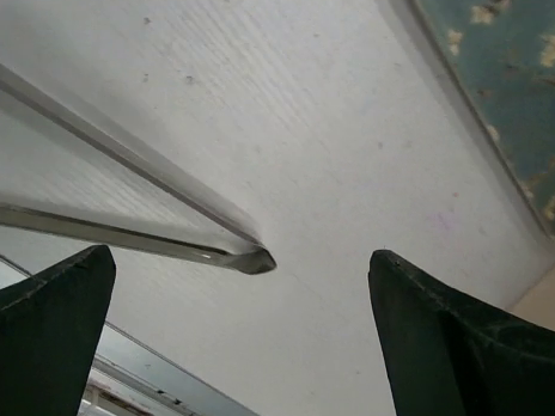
closer one (the spot at pixel (x=249, y=260), the spot at pixel (x=23, y=206)) = the spot at pixel (x=23, y=206)
closer one (the spot at pixel (x=341, y=55), the spot at pixel (x=79, y=99)) = the spot at pixel (x=79, y=99)
closer one (the spot at pixel (x=465, y=255), the spot at pixel (x=129, y=115)) = the spot at pixel (x=129, y=115)
the spot at pixel (x=409, y=385) camera distance = 11.0 cm
